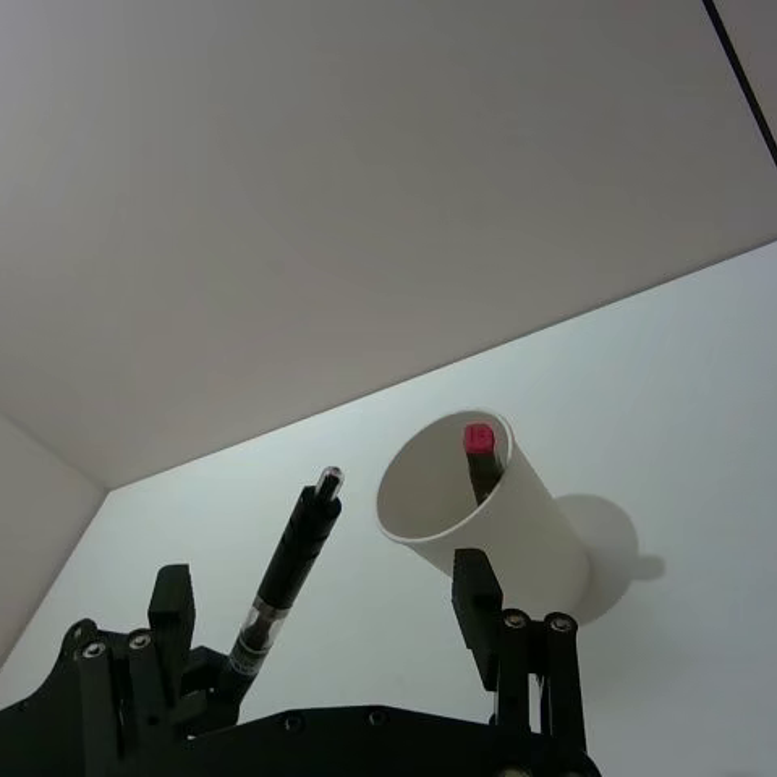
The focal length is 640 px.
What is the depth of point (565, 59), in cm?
40.7
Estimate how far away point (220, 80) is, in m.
0.484
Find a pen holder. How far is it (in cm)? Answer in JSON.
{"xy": [428, 510], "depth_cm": 38.5}
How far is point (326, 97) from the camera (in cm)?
47.1
